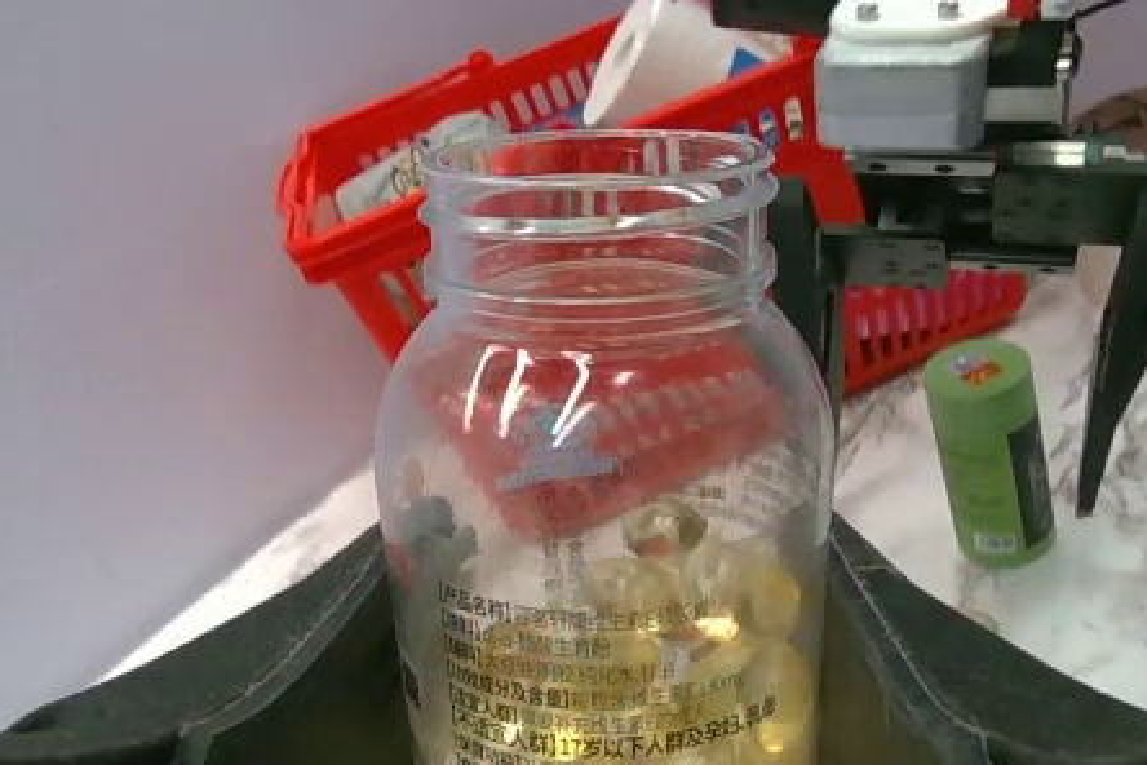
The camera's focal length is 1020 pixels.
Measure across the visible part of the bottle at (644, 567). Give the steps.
Physical size ~ 4.6 cm
Opposite edges: (391, 567), (825, 567)
Size in pixels = 825 - 391 = 434 px
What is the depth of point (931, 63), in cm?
24.3
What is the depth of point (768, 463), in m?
0.100
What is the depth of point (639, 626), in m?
0.096
